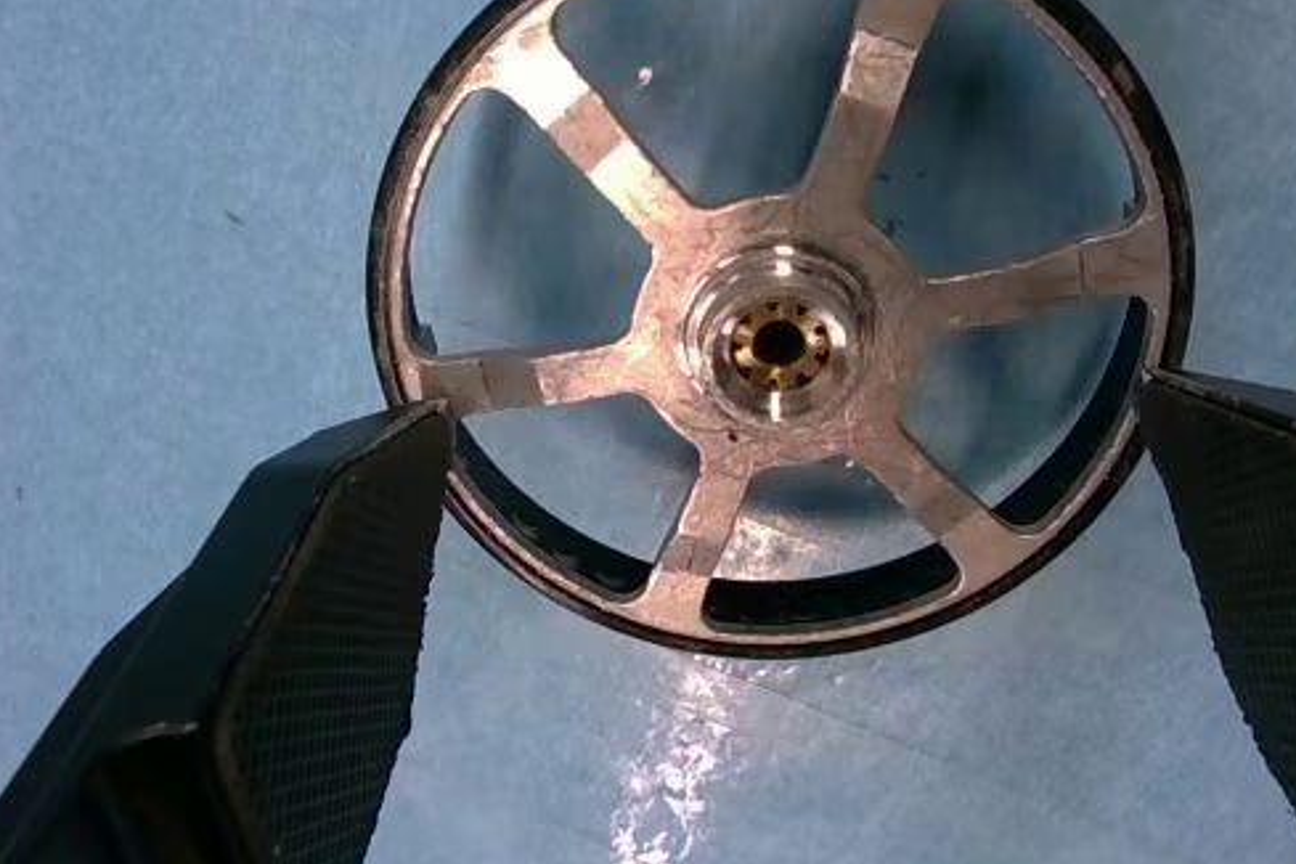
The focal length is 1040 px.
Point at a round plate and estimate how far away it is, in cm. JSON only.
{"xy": [780, 337], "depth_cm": 9.9}
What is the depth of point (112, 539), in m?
0.160
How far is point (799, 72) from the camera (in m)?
0.122
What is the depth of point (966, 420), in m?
0.129
